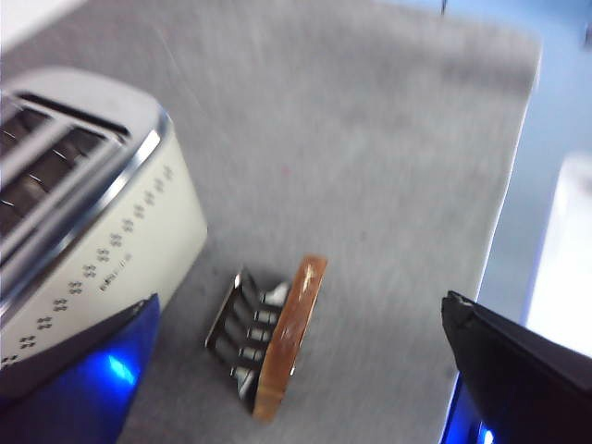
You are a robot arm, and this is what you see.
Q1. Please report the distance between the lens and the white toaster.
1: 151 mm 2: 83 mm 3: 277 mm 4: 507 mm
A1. 3

